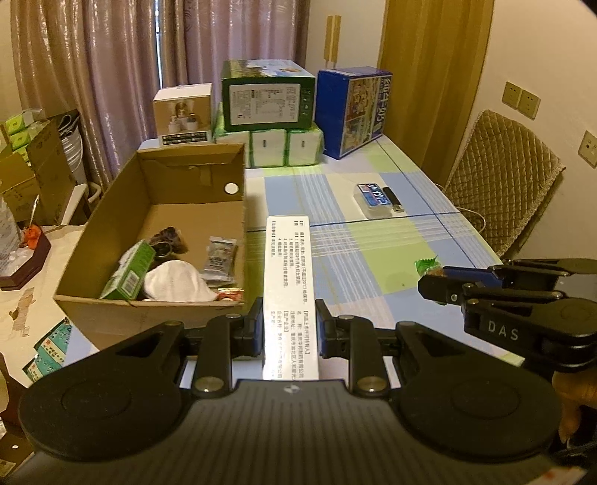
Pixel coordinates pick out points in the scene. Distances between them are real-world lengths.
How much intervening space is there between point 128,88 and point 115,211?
1384 mm

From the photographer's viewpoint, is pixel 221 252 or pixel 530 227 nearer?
pixel 221 252

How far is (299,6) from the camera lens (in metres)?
1.146

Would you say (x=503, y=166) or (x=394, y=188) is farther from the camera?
(x=503, y=166)

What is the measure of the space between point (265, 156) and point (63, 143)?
1.220 m

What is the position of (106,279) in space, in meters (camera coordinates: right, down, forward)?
(-0.267, 0.062, 0.336)

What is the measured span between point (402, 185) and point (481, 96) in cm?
70.6

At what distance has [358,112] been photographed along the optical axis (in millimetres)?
671

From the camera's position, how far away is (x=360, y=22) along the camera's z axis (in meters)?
0.761

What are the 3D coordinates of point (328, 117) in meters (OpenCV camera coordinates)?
(0.094, -0.303, 0.661)

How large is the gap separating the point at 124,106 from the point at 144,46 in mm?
397

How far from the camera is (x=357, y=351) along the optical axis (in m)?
0.078

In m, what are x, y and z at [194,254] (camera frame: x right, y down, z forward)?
(-0.162, 0.029, 0.448)

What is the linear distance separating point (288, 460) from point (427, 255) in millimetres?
513

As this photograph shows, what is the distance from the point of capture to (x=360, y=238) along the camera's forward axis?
50.6 cm

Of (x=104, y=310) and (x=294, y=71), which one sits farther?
(x=294, y=71)

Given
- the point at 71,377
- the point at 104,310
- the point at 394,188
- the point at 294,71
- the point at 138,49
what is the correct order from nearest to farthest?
the point at 71,377 < the point at 104,310 < the point at 294,71 < the point at 394,188 < the point at 138,49

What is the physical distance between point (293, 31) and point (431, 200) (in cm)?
127.5

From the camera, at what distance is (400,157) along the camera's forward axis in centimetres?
76.7

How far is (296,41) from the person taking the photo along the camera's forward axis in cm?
131.1

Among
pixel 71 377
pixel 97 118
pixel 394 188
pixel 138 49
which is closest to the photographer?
pixel 71 377

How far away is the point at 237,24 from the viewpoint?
45.12 inches

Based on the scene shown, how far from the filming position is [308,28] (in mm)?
1231
